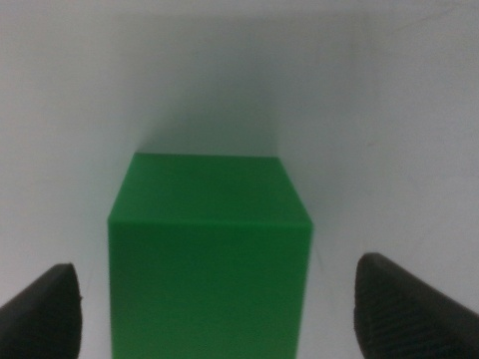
Along the hand's own axes, what displacement gets it to the green cube at (209, 254), in millimeters?
=> left 3 millimetres; up 15 millimetres; back 3 millimetres
